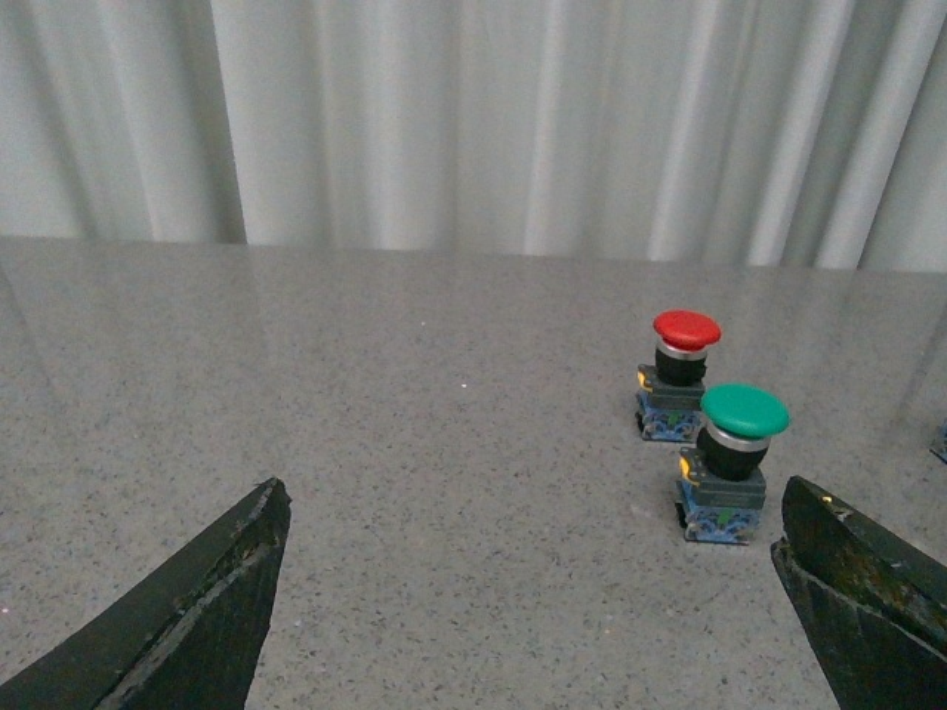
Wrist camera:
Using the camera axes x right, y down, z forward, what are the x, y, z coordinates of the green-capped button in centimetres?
(12.3, 2.1, 26.5)
